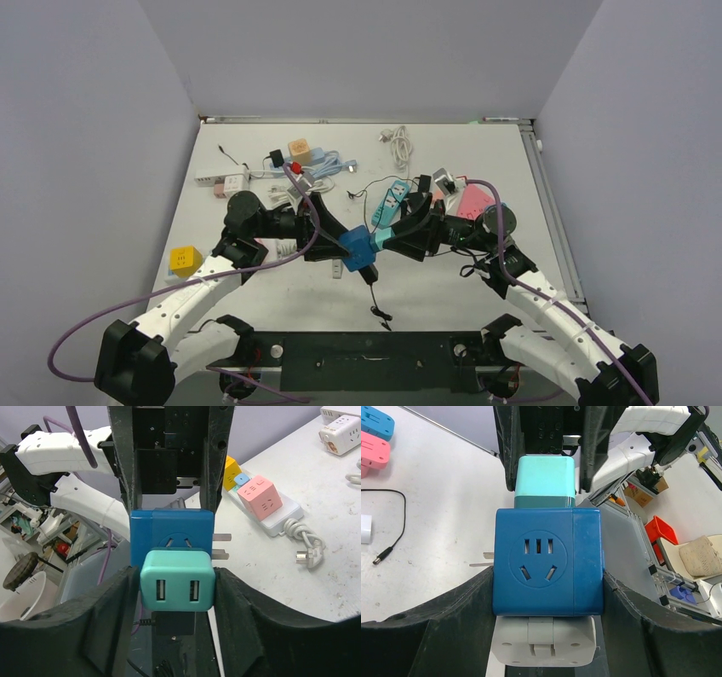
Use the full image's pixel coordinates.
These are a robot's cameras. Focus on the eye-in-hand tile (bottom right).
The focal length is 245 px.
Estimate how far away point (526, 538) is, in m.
0.136
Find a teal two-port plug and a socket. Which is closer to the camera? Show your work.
Teal two-port plug: at (545, 482), depth ≈ 16.4 cm
Socket: at (548, 560), depth ≈ 13.4 cm
Depths: 13.4 < 16.4
Answer: socket
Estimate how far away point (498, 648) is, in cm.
14.0
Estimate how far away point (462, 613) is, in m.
0.092
